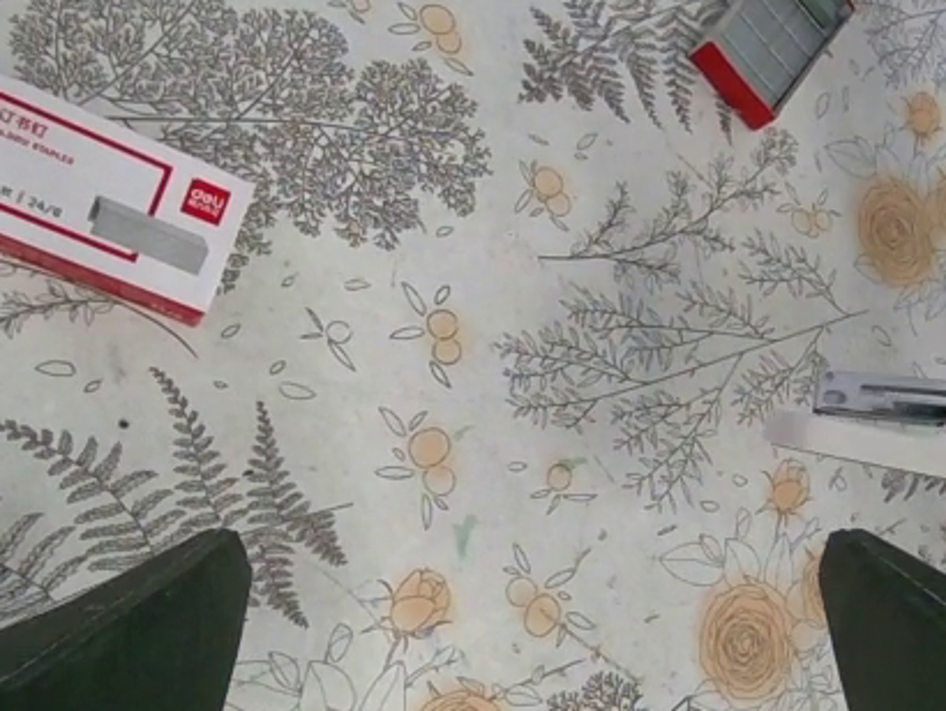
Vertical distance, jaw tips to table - 136 millimeters
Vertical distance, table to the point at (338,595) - 0 millimeters
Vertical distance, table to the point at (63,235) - 16 millimeters
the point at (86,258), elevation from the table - 15 millimeters
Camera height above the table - 270 millimeters
